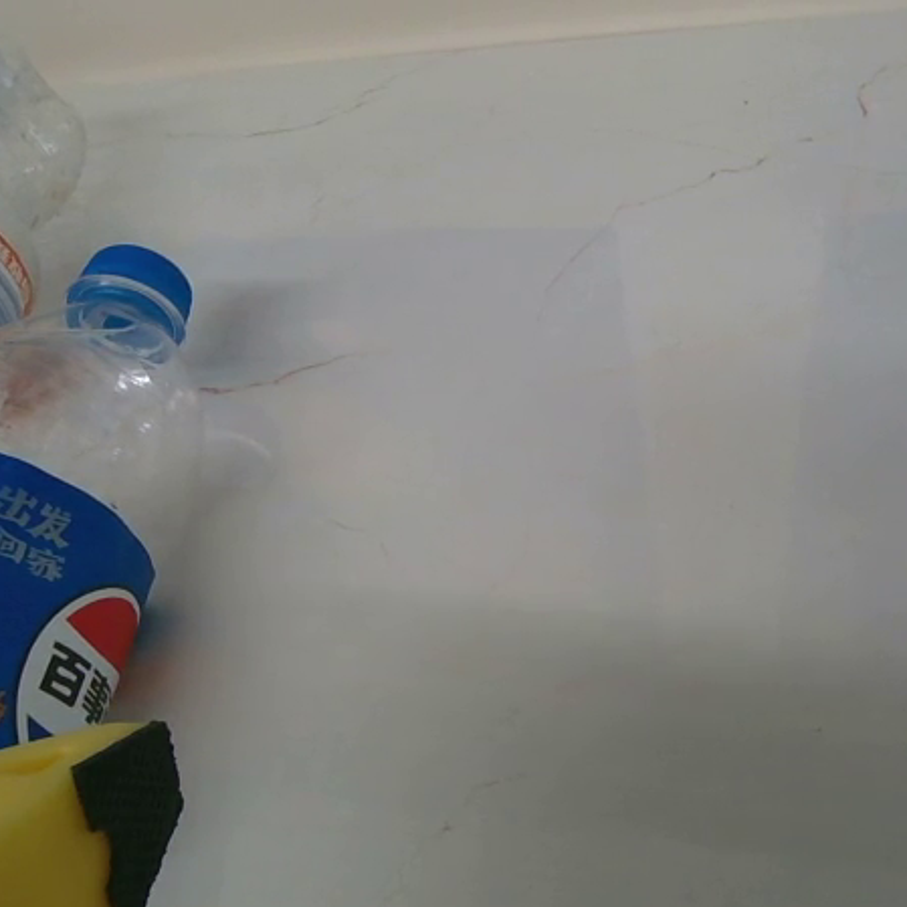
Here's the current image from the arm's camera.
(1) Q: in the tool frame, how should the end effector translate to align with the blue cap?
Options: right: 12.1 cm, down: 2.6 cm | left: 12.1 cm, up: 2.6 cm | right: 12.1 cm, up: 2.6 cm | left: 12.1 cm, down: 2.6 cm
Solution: left: 12.1 cm, up: 2.6 cm
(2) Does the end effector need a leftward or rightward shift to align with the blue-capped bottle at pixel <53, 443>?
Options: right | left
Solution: left
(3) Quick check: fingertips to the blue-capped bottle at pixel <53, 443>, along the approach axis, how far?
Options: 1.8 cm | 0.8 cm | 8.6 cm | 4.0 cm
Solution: 8.6 cm
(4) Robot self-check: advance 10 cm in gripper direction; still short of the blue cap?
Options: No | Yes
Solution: Yes
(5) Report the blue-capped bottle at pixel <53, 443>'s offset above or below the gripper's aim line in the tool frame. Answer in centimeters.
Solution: up: 0.4 cm
